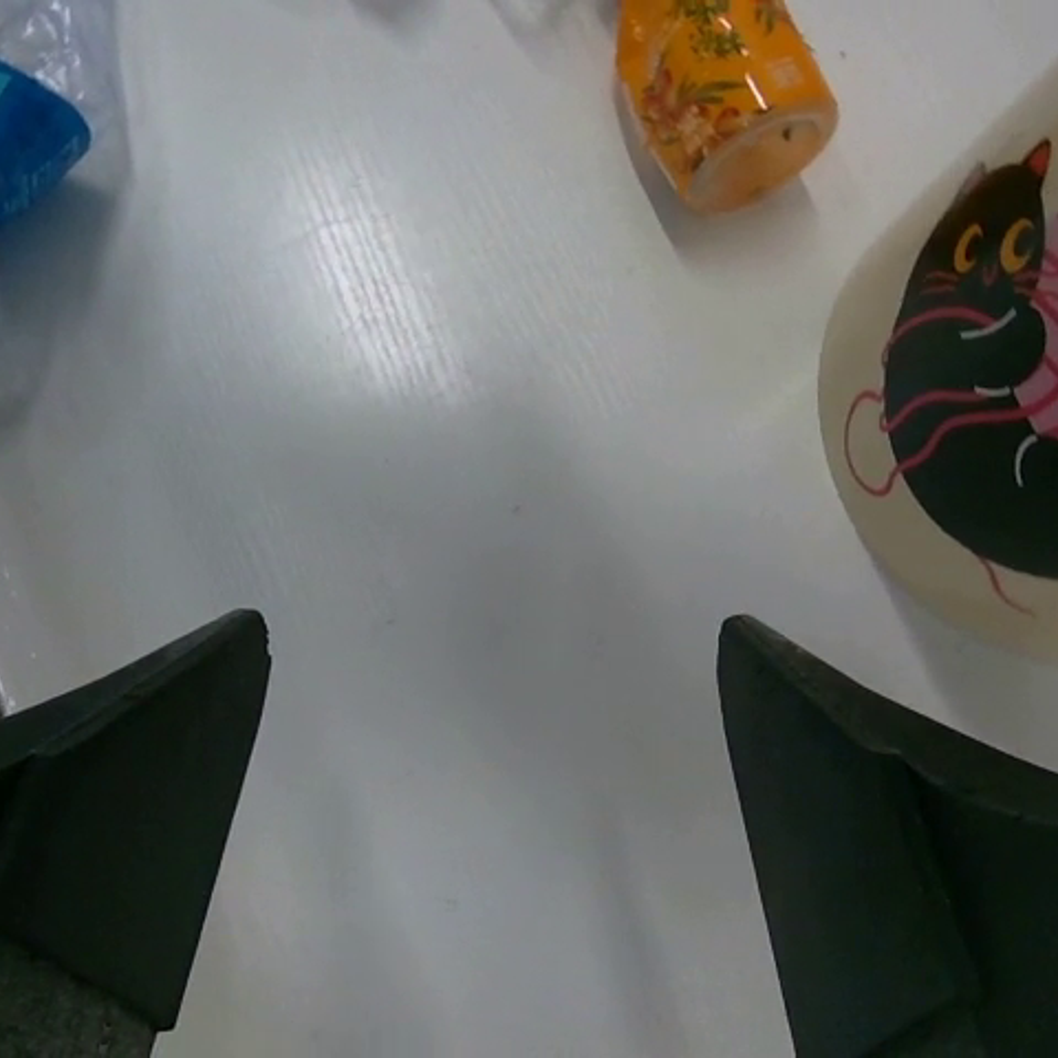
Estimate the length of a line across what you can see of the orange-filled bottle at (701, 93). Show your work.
Physical span ≈ 6.4 cm
Edge pixels: (637, 124), (805, 46)
Span in pixels = sqrt((805 - 637)^2 + (124 - 46)^2) = 185 px
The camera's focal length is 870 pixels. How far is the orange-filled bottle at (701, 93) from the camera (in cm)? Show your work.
Depth = focal length * physical span / span in pixels = 870 * 6.4 / 185 = 30.1 cm
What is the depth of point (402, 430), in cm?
32.7
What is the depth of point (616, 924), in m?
0.303
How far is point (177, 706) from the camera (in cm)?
11.2
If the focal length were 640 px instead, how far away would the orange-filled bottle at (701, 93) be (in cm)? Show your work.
Depth = focal length * physical span / span in pixels = 640 * 6.4 / 185 = 22.1 cm
